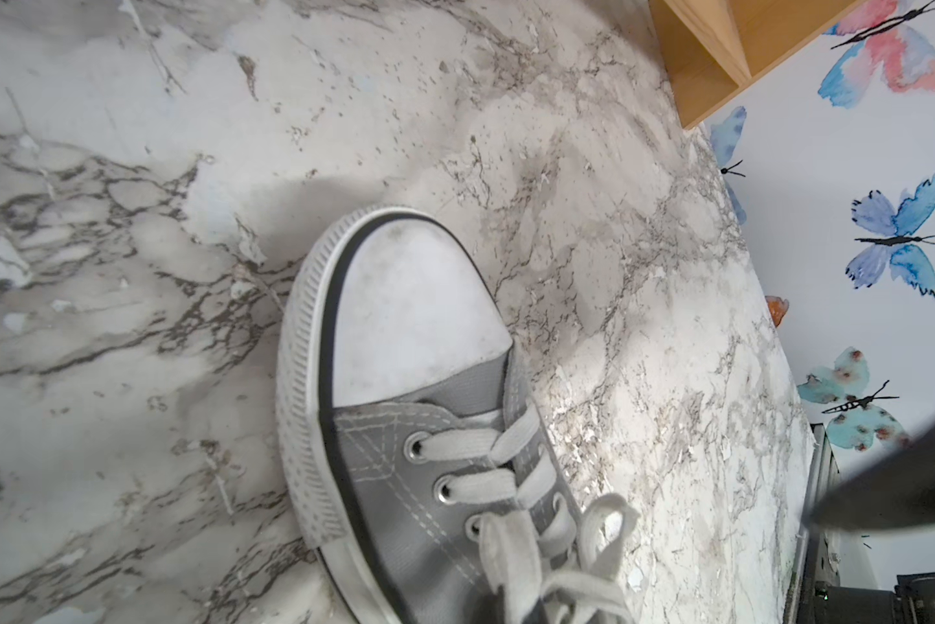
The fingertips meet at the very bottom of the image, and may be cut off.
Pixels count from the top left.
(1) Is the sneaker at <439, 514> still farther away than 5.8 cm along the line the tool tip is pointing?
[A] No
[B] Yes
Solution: A
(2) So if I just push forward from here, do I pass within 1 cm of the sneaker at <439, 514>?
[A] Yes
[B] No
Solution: B
